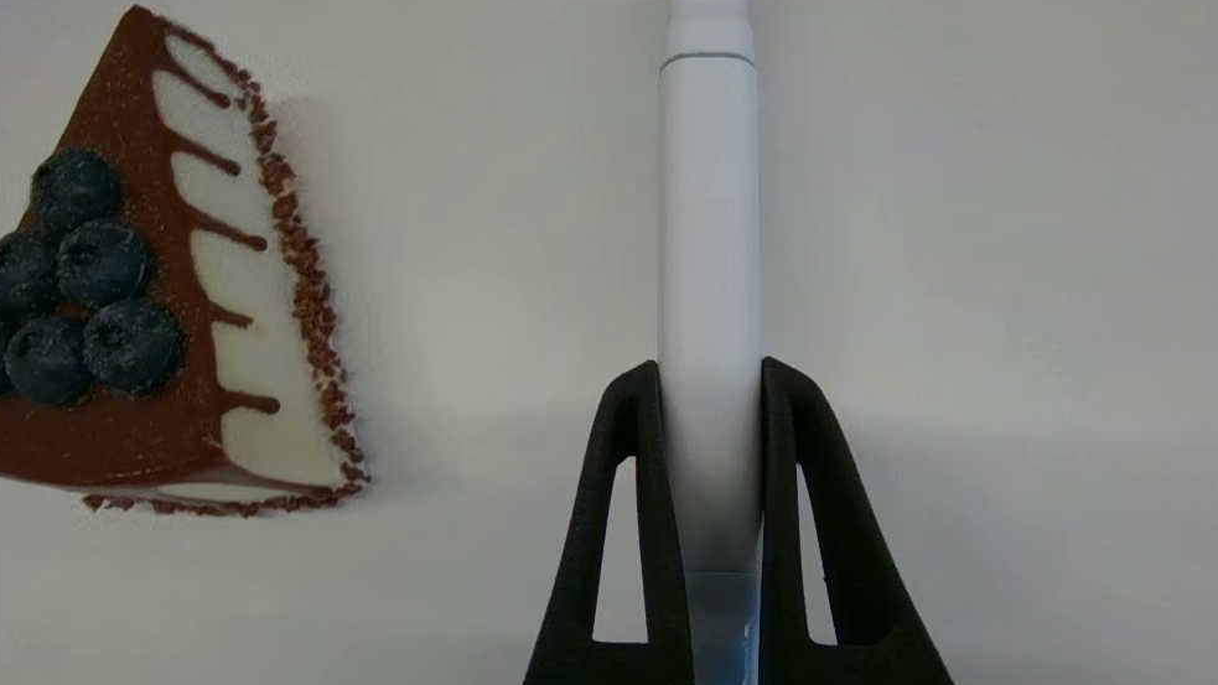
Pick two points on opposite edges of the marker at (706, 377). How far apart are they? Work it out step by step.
Real size ≈ 1.7 cm
Opposite edges: (661, 377), (760, 377)
Size in the image = 760 - 661 = 99 px
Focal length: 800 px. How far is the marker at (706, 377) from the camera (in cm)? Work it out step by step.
Depth = focal length × real size / size in the image = 800 × 1.7 / 99 = 13.7 cm
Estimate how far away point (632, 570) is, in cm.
17.2
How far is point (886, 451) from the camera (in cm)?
16.4
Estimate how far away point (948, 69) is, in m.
0.17
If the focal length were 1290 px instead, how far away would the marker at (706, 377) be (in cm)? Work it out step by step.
Depth = focal length × real size / size in the image = 1290 × 1.7 / 99 = 22.2 cm
